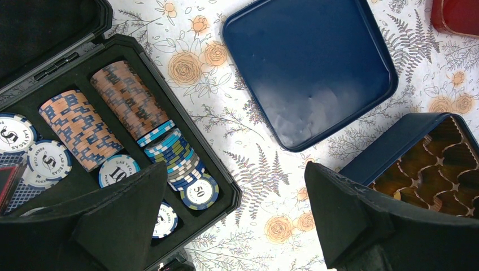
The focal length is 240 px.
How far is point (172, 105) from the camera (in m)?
0.24
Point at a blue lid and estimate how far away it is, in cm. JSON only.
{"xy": [307, 45], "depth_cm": 30.9}
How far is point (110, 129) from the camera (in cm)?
22.8
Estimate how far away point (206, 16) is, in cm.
28.6
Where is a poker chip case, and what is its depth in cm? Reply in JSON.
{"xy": [53, 55], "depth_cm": 21.7}
